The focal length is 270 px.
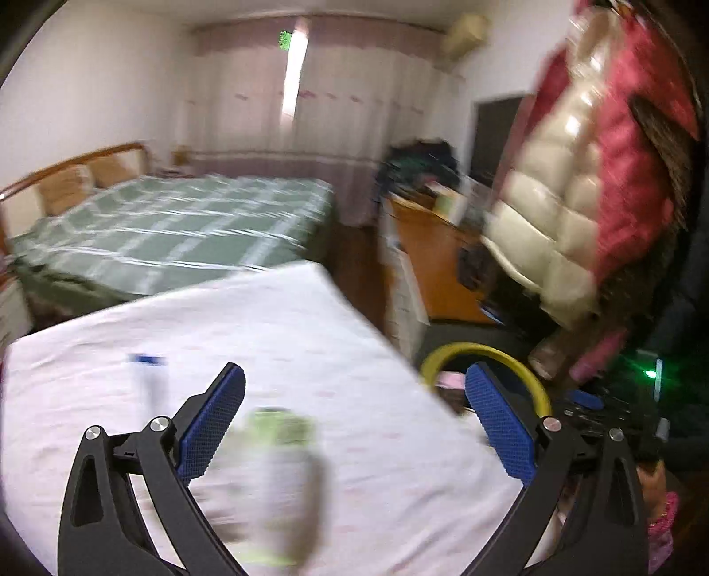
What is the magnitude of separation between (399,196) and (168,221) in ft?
5.496

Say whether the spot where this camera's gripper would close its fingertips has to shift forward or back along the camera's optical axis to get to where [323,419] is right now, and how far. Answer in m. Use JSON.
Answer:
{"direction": "forward", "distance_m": 0.136}

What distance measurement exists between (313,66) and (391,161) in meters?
1.480

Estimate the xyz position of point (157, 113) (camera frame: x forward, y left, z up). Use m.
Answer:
(2.019, 2.226, 2.060)

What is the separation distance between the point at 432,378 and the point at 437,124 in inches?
118.84

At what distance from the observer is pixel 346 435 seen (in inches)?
9.96

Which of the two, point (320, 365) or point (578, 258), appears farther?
point (578, 258)

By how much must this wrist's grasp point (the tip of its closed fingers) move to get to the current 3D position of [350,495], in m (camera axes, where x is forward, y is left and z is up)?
(0.067, 0.001, -0.149)

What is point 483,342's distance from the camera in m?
0.792

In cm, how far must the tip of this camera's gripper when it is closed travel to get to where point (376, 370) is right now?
21.8

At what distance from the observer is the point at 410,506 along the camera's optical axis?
0.622ft

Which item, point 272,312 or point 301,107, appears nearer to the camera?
point 272,312

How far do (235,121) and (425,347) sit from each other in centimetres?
313.9

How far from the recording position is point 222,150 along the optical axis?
2.640 meters

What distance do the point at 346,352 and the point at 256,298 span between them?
16.6 cm

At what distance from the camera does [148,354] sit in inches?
11.29

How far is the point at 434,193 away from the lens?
1.833 m

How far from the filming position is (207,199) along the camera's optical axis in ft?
5.035

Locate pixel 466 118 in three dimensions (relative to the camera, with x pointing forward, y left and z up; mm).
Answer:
(2039, -1091, 1659)

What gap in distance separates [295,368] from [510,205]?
631 mm

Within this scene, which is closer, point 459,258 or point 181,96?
point 459,258

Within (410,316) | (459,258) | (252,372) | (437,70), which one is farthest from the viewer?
(437,70)

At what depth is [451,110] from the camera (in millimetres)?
2385

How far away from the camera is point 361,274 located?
2241 mm

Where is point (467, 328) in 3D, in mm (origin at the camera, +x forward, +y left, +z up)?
(772, -352, -109)

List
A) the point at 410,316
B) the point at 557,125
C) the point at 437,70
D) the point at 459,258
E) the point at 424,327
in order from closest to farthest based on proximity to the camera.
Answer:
the point at 557,125, the point at 424,327, the point at 410,316, the point at 459,258, the point at 437,70

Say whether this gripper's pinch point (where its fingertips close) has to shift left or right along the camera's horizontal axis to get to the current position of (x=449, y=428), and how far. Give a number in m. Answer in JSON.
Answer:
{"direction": "right", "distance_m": 0.112}
